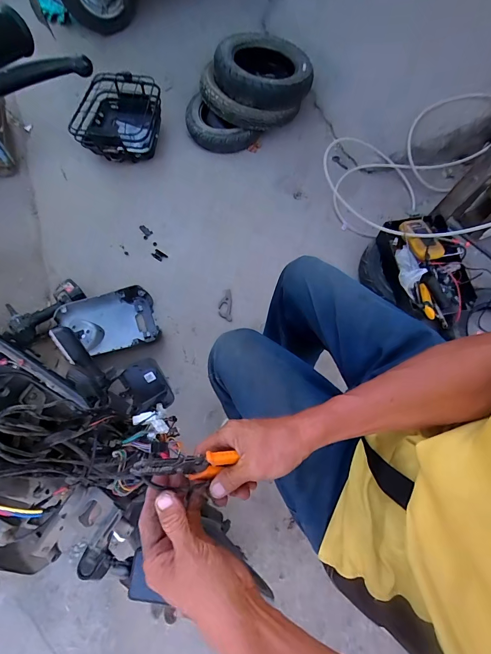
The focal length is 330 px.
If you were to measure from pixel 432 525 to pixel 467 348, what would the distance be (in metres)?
0.179

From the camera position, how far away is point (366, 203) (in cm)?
131.9

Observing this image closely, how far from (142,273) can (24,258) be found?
1.404ft

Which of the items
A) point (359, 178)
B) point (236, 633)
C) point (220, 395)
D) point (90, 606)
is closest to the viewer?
point (236, 633)

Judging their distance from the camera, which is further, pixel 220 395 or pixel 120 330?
pixel 120 330

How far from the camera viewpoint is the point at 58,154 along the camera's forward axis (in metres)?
1.251

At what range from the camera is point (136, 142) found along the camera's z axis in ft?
3.911

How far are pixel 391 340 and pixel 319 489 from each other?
25.8 centimetres

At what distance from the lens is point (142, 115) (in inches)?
48.99

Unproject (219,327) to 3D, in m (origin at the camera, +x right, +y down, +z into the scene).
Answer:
(-0.087, 0.001, 1.119)

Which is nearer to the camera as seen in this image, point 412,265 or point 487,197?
point 412,265

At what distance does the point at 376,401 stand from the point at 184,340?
0.818 metres

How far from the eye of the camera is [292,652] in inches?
11.54

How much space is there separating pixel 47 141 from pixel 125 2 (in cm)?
65.0

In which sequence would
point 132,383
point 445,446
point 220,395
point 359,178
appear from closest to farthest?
point 445,446
point 132,383
point 220,395
point 359,178

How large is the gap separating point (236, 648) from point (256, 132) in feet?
4.586

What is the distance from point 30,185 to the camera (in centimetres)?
123.5

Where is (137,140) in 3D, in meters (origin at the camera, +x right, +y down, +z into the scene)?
(-0.384, -0.664, 1.188)

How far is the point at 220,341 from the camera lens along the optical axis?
0.653 metres

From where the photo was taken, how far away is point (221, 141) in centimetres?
125.1

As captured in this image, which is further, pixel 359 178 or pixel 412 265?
pixel 359 178

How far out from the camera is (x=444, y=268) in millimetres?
1025

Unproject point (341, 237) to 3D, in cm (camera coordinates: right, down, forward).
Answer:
(37.2, -34.7, 129.3)
